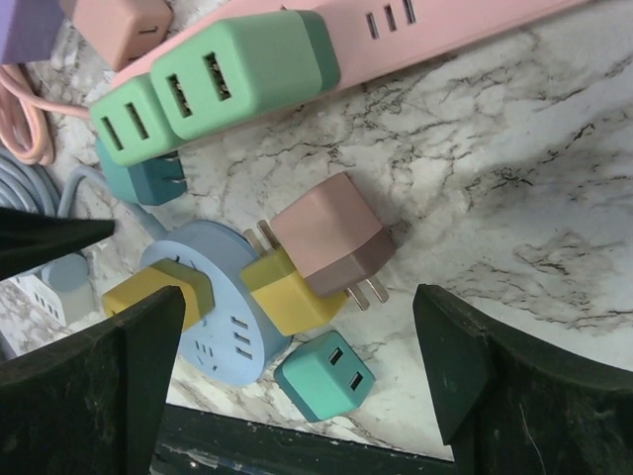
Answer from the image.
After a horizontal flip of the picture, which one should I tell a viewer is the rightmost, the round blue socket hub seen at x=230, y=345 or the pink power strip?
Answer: the round blue socket hub
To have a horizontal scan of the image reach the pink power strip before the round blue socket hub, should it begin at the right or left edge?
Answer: right
